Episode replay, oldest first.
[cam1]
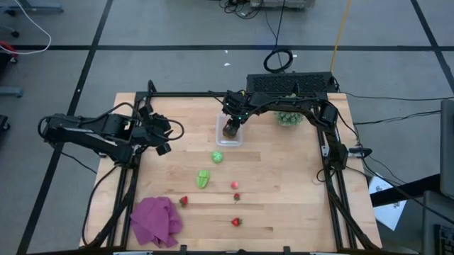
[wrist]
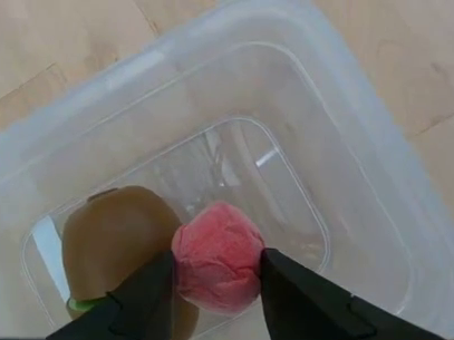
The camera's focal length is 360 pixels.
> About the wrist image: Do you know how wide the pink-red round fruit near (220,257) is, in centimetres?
About 2.4 cm, judging by the image.
